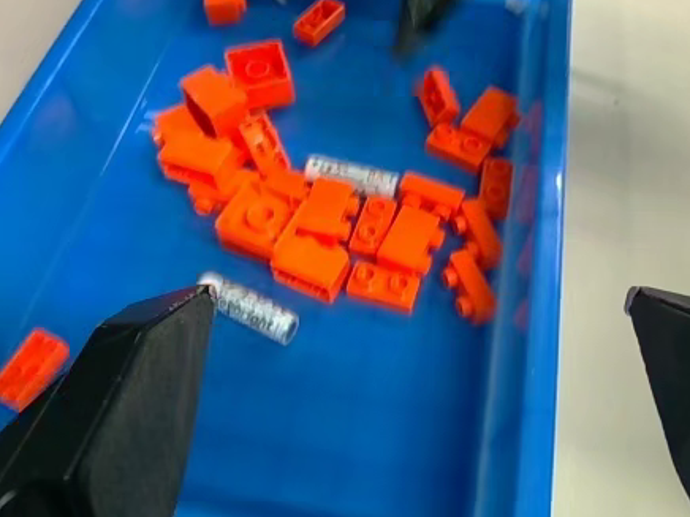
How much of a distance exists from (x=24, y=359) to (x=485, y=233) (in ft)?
0.637

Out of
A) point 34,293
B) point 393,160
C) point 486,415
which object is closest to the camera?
point 486,415

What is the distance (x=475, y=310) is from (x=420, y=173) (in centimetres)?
8.2

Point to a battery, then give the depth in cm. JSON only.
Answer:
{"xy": [353, 174], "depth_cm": 29.3}

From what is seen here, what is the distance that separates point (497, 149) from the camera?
0.308 meters

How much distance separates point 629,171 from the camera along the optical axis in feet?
1.024

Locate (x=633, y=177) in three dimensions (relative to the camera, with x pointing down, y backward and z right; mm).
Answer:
(-41, -310, 145)

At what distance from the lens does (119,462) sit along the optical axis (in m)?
0.067

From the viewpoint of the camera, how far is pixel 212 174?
10.99 inches

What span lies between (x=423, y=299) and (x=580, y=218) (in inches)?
3.55

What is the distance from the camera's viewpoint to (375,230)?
0.275 metres

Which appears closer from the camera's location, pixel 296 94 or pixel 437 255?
pixel 437 255

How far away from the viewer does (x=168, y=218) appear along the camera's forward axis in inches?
11.66

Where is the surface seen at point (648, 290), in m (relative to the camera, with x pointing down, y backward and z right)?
(0.005, -0.092, 0.045)

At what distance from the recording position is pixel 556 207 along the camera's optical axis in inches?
8.95

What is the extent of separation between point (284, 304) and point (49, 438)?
0.208 m

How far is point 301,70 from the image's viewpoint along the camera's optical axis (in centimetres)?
34.3

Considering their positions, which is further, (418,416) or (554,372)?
(418,416)
